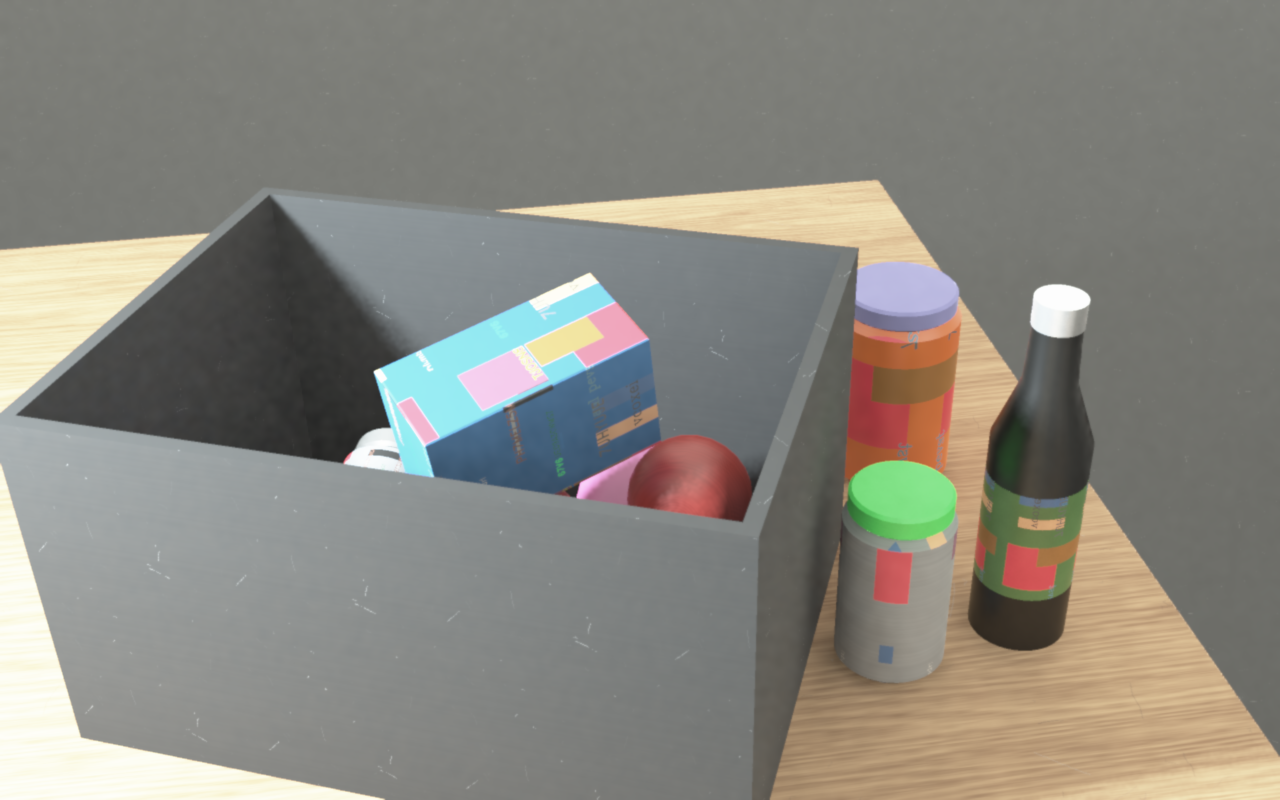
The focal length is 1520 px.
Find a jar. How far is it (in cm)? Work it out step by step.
Location: (895, 571)
Opposite edges: (883, 682), (905, 461)
Size in pixels = √((905 - 883)² + (682 - 461)²) = 222 px
Actual size ≈ 13.4 cm
Distance = focal length × actual size / size in pixels = 1520 × 13.4 / 222 = 91.7 cm
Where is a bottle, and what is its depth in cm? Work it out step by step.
Location: (1035, 485)
Opposite edges: (986, 459), (1089, 475)
Size in pixels = √((1089 - 986)² + (475 - 459)²) = 104 px
Actual size ≈ 5.9 cm
Distance = focal length × actual size / size in pixels = 1520 × 5.9 / 104 = 86.2 cm
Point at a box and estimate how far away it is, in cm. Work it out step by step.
Location: (528, 395)
Opposite edges: (402, 461), (649, 349)
Size in pixels = √((649 - 402)² + (461 - 349)²) = 271 px
Actual size ≈ 14.5 cm
Distance = focal length × actual size / size in pixels = 1520 × 14.5 / 271 = 81.3 cm
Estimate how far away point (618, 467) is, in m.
0.92
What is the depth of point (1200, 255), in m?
3.06
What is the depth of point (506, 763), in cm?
80.4
